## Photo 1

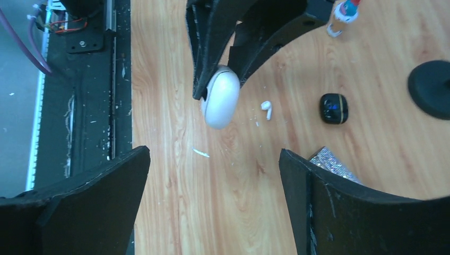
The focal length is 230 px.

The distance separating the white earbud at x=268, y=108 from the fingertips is 256 mm.
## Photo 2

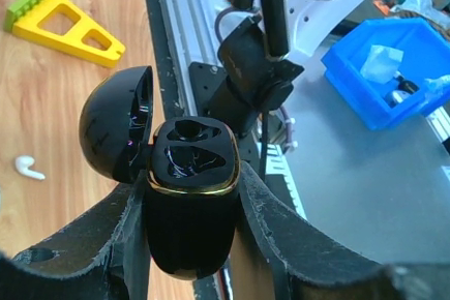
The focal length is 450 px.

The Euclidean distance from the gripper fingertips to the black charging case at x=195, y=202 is 48 mm.
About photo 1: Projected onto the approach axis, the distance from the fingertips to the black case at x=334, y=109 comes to 177 mm.
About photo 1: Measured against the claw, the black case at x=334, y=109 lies right.
